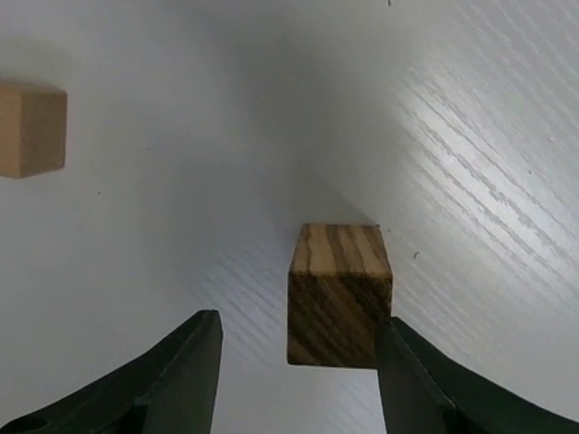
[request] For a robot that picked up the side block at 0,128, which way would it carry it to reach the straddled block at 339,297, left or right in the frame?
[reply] right
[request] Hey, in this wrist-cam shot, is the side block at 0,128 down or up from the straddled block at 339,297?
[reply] up
